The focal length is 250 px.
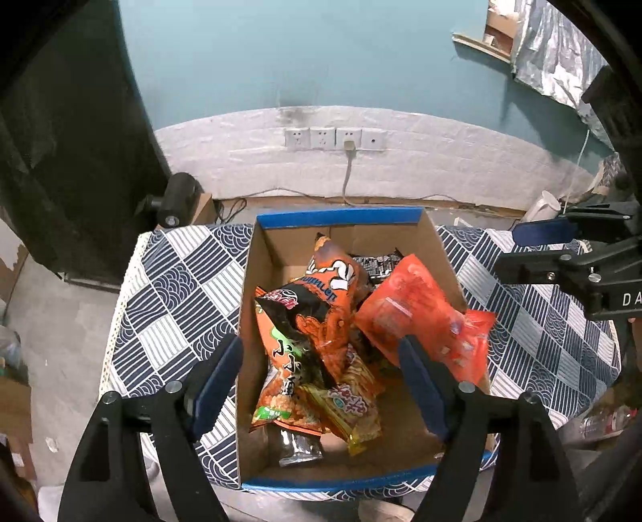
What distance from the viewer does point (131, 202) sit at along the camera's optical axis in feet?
2.12

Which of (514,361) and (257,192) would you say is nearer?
(514,361)

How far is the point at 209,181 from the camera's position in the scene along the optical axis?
89.0cm

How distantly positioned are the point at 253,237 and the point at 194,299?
16.7cm

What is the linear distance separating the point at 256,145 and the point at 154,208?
431 millimetres

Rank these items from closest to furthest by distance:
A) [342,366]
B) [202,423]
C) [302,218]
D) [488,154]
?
[202,423], [342,366], [302,218], [488,154]

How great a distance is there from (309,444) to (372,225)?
284 millimetres

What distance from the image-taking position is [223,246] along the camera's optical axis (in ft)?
1.34

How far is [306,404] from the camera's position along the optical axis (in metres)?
0.20

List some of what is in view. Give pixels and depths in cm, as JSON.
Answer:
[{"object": "blue-and-white patterned cloth", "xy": [177, 289], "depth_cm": 37.1}, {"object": "red-orange bag", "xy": [421, 317], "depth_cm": 20.7}]

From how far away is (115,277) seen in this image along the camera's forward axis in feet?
2.32

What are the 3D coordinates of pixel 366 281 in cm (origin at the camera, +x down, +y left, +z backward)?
(1.3, -5.8, -29.4)

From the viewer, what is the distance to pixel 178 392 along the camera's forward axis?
0.07m

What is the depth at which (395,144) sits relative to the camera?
75.1 centimetres

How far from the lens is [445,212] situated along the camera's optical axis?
0.96 m

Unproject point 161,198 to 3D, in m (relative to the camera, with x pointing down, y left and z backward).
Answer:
(-0.266, 0.580, -0.740)

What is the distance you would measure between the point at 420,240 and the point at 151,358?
1.445 ft

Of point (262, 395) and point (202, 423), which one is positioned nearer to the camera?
point (202, 423)
